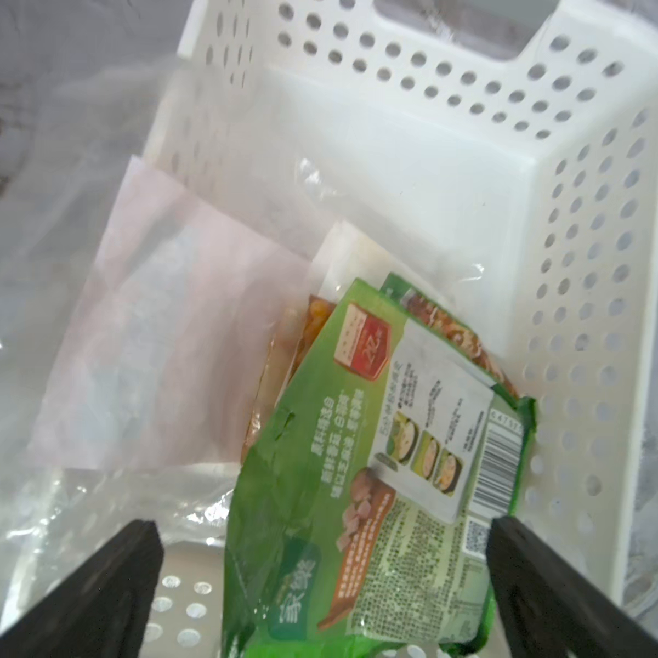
Q1. Would you say the white perforated plastic basket at (604, 228) is left or right of the gripper?
A1. right

Q2. How far away is the bright-green printed packet at (375, 484) from the hand's fingertips?
A2. around 0.051 metres

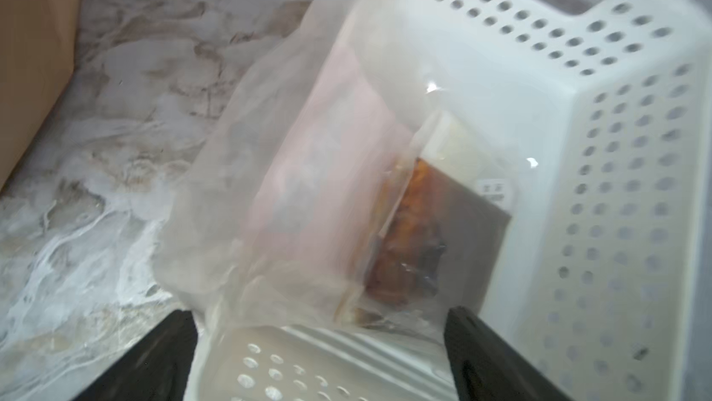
Q3. Would you say the white perforated basket at (626, 172) is left or right of the gripper?
A3. right

